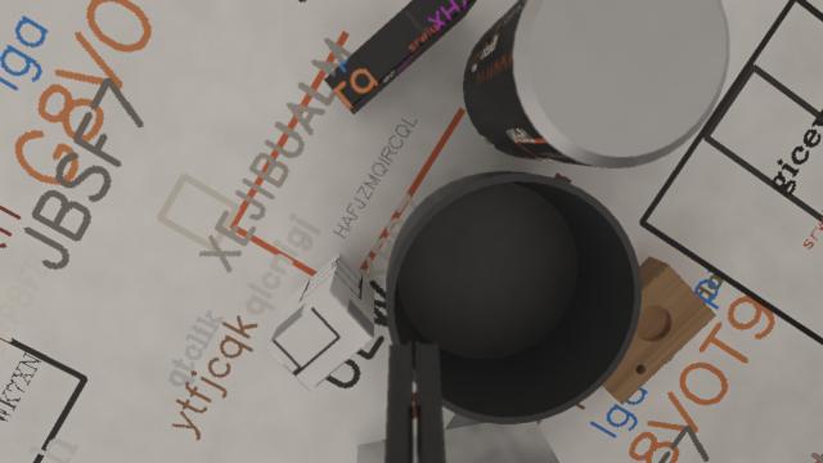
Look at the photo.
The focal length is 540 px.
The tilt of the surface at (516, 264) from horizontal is 0 degrees.
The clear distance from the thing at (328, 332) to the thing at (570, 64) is 96 mm.
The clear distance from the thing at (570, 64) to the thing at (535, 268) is 6 mm.
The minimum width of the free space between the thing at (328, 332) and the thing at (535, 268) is 6 mm.
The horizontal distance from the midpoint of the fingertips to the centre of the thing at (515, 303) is 55 mm.
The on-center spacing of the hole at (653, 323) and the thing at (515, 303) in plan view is 90 mm.
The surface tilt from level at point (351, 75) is 0 degrees.
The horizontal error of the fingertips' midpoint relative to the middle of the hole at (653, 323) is 145 mm.
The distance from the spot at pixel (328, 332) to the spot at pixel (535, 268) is 128 mm.
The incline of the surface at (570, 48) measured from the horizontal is 0 degrees.
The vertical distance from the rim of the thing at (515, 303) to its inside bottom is 58 mm.
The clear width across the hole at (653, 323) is 20 mm.
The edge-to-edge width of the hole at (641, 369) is 6 mm.
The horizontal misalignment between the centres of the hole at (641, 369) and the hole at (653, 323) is 26 mm.
